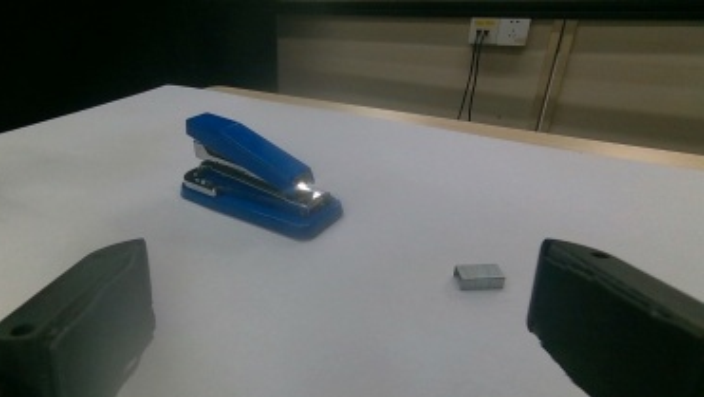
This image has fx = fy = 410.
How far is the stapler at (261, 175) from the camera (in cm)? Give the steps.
Physical size ≈ 5.7 cm
Opposite edges: (246, 219), (272, 144)
Apparent size = √((272 - 246)² + (219 - 144)²) = 79 px
Distance from the camera = focal length · physical size / apparent size = 410 · 5.7 / 79 = 29.6 cm
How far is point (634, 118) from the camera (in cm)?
120.7
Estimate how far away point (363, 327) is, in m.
0.208
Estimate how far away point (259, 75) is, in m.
1.356
